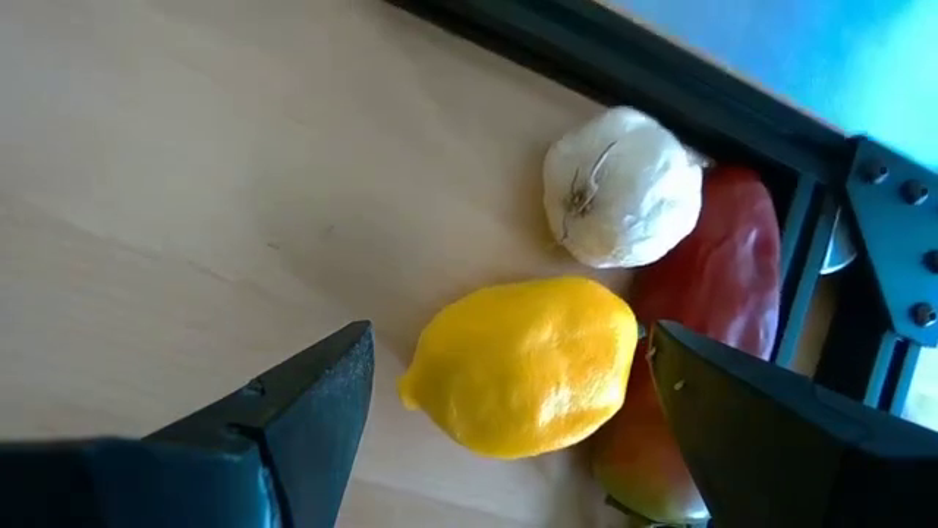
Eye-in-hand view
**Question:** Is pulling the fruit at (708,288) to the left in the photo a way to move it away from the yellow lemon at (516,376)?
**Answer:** No

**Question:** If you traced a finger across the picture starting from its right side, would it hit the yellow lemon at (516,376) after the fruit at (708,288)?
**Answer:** Yes

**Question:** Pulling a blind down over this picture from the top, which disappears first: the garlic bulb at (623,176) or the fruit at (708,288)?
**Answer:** The garlic bulb

